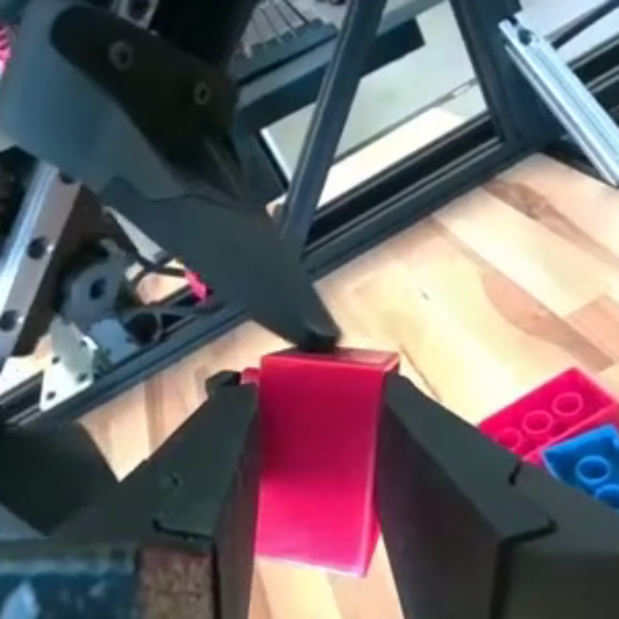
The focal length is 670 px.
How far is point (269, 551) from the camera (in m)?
0.101
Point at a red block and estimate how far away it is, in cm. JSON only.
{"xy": [320, 450], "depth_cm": 10.0}
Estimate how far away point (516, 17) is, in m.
0.465
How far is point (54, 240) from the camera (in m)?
0.159
